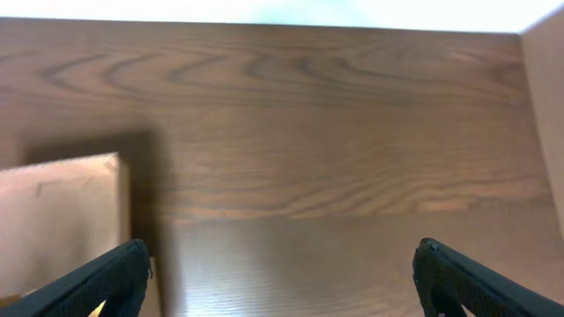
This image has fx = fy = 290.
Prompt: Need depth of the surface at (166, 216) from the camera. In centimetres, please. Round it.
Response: 45 centimetres.

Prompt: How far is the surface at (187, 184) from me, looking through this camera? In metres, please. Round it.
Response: 0.46 metres.

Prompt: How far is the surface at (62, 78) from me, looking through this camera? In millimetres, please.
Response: 468 millimetres.

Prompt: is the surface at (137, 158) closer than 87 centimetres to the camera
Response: Yes.

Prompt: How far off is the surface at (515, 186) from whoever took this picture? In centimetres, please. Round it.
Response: 52 centimetres.

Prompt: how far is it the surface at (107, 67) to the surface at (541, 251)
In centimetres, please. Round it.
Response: 82 centimetres.

